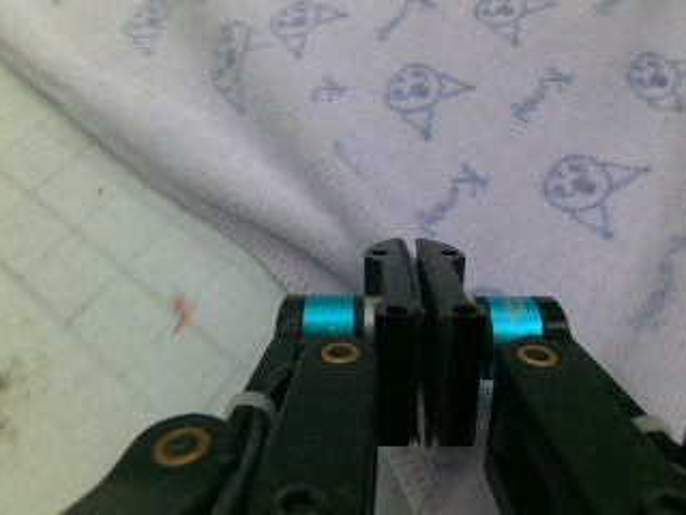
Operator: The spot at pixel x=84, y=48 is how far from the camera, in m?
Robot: 0.18 meters
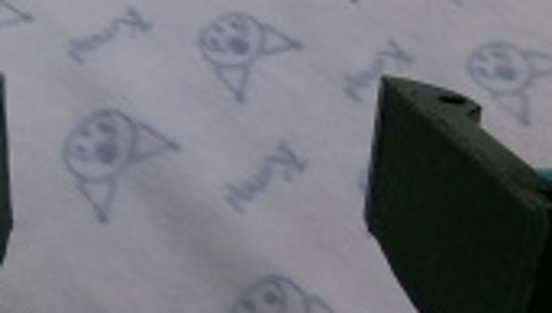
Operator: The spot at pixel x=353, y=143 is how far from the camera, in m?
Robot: 0.20 meters
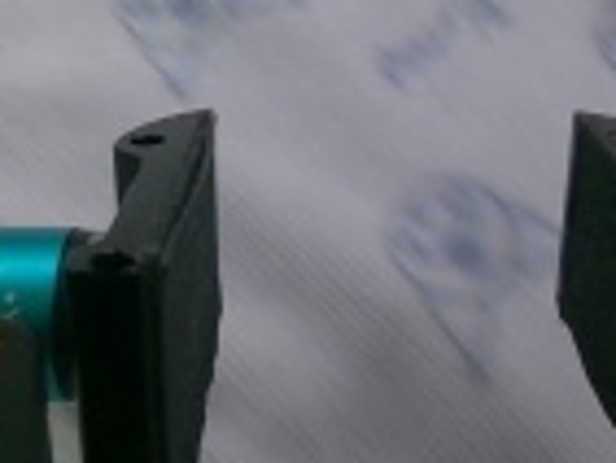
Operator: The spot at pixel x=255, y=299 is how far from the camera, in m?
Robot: 0.13 meters
